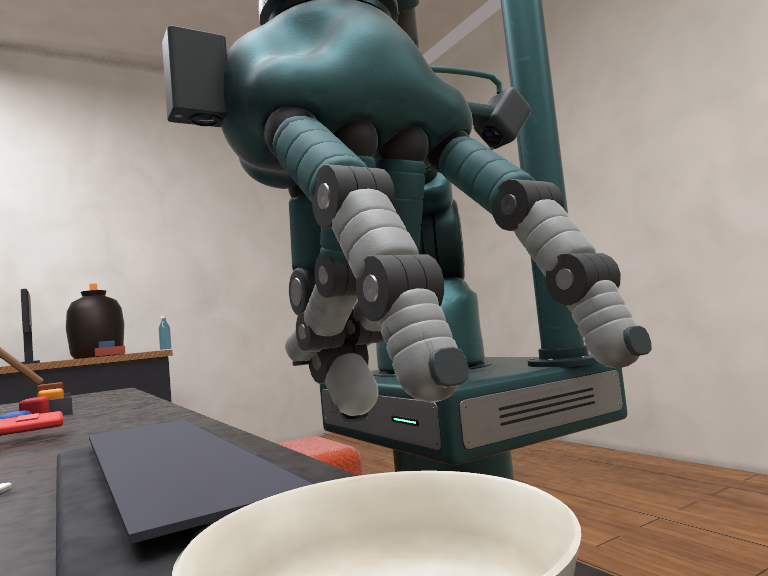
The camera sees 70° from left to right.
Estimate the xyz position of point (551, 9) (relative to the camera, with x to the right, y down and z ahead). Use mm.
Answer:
(1081, -1798, 3524)

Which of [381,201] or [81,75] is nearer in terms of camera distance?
[381,201]

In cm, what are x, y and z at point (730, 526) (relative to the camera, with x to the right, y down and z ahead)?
(129.7, 89.3, 204.4)

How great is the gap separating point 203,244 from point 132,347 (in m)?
0.938

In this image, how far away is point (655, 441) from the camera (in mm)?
3051

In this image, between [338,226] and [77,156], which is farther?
[77,156]

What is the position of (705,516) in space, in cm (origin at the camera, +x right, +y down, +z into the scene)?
(127.1, 90.3, 215.8)

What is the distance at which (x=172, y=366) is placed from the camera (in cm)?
409.2

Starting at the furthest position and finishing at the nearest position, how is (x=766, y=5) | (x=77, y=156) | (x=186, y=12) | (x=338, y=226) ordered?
(x=77, y=156), (x=186, y=12), (x=766, y=5), (x=338, y=226)

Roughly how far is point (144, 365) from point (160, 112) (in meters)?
2.158

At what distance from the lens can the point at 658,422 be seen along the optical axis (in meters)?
3.031

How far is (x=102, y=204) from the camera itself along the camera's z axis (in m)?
3.969

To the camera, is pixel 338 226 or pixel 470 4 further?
pixel 470 4

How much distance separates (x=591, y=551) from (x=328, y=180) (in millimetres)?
2182

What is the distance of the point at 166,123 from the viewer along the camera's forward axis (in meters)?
4.263

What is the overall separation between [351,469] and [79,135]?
3.214 m

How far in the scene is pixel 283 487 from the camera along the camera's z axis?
1.160 ft

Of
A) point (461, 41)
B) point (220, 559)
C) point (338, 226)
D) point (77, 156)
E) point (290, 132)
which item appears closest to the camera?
point (338, 226)

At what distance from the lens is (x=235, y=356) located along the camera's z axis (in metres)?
4.339

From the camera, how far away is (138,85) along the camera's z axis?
4188 millimetres

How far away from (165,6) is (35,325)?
89.56 inches

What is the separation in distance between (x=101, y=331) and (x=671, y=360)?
3176 millimetres

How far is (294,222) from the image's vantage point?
0.250 metres
